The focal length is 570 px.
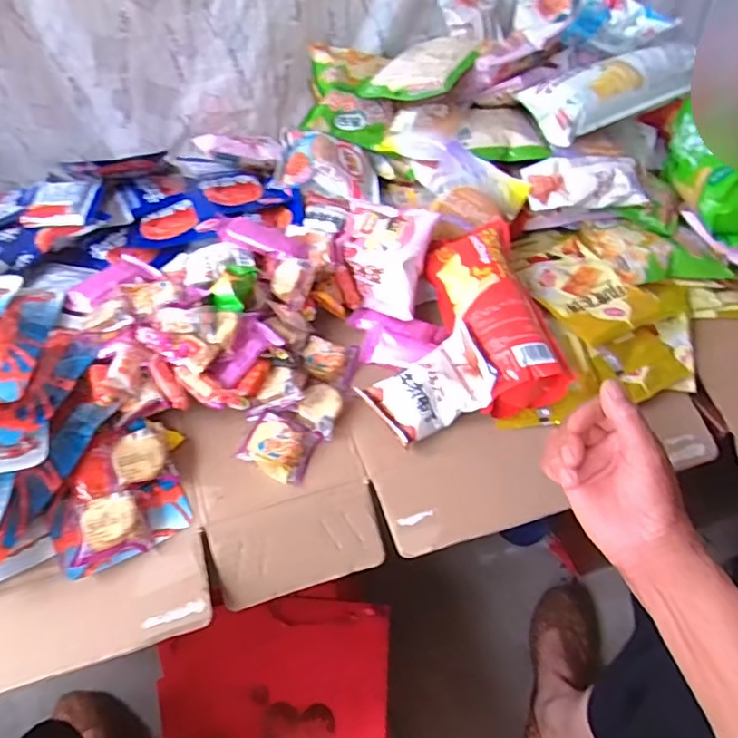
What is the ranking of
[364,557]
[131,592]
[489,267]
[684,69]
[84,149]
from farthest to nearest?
[84,149], [684,69], [489,267], [364,557], [131,592]

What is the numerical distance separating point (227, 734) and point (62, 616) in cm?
27.2

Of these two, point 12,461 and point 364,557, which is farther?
point 364,557

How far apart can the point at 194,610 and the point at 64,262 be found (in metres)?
0.412

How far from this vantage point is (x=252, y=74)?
2.422 ft

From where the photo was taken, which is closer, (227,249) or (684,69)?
(227,249)

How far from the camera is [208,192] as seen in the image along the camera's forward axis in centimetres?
69.9

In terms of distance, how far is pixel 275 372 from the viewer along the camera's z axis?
0.527 meters

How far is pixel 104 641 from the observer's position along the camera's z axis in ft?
1.371

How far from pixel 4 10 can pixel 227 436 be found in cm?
51.8

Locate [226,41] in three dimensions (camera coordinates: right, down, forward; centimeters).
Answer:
(-17.5, -40.1, 70.0)

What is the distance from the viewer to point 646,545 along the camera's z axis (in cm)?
37.7

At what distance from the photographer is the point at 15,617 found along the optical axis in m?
0.420

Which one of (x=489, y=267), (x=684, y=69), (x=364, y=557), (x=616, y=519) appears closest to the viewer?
(x=616, y=519)

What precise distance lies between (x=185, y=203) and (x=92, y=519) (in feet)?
1.296

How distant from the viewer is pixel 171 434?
496 millimetres

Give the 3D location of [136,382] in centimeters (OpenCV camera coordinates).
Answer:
(-19.9, 1.1, 49.0)

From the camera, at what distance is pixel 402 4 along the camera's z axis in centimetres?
74.2

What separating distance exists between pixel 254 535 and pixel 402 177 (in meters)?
0.476

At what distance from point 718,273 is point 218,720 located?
723 mm

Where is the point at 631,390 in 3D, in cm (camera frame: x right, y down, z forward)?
(25.3, 2.1, 55.2)

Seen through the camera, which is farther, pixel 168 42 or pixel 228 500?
pixel 168 42

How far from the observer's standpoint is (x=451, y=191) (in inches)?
24.87
